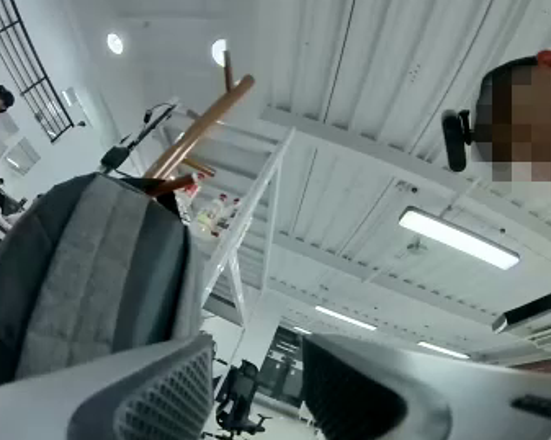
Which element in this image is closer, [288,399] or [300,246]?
[300,246]

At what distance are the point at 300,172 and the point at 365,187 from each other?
2.191 ft

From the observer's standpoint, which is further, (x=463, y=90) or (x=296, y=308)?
(x=296, y=308)

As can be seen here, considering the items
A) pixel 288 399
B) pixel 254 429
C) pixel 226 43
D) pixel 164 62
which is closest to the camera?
pixel 226 43

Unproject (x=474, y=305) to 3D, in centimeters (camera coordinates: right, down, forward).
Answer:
(307.6, 129.1, 312.1)

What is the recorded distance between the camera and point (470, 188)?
1720 mm

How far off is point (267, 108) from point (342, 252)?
2.272m

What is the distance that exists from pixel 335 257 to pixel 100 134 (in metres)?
5.474

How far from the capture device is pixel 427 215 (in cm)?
181.6

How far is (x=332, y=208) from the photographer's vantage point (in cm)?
276.6

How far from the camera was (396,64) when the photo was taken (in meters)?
1.354

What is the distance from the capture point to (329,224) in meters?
3.038

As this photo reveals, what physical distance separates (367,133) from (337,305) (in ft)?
12.869

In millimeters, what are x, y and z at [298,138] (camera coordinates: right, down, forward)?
(190, -670, 1958)

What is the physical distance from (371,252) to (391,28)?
2.581 m

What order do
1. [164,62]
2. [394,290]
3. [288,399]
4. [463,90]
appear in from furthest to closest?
[288,399]
[394,290]
[164,62]
[463,90]

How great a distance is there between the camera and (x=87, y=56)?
3.437 m

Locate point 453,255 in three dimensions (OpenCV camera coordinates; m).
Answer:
(2.075, 0.412, 2.526)

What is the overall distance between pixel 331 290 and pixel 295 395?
88.42 inches

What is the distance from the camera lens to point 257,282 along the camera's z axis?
233.2 cm

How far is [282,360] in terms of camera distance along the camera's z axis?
451.3cm

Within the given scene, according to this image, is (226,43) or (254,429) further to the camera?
(254,429)

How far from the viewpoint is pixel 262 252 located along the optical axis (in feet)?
5.675
